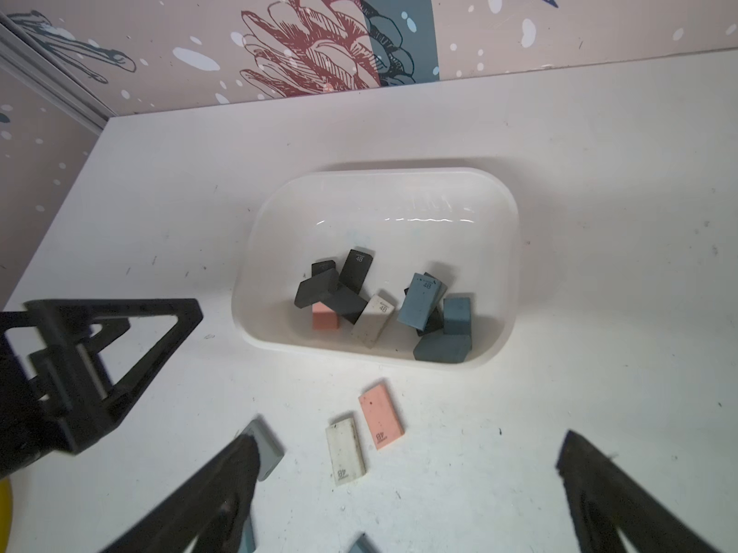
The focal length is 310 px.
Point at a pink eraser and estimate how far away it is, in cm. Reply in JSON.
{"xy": [385, 427], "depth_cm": 26.6}
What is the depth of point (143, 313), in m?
0.176
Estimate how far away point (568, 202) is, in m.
0.311
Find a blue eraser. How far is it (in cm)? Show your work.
Position in the image: (419, 304)
Opposite edges: (410, 325), (429, 277)
Apparent size = √((429 - 410)² + (325 - 277)²) = 52 px
Actual size ≈ 4.4 cm
Distance from the camera = focal length × actual size / apparent size = 310 × 4.4 / 52 = 26.2 cm
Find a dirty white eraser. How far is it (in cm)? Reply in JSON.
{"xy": [348, 467], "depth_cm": 26.1}
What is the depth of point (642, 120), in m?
0.324
